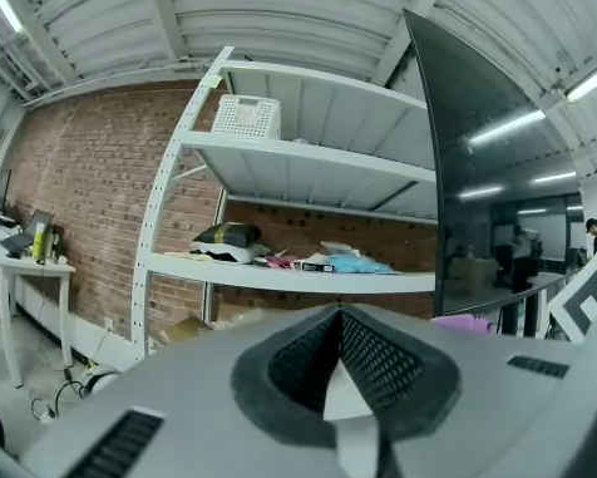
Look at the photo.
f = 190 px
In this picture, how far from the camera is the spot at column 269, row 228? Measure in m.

1.201 m

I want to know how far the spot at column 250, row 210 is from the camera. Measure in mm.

1207 mm

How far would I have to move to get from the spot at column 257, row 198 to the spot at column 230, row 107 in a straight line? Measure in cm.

58.2 cm

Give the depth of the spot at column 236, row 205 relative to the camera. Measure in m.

1.202 m

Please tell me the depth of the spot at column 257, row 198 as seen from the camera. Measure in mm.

1152 mm

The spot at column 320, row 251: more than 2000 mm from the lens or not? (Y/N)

N

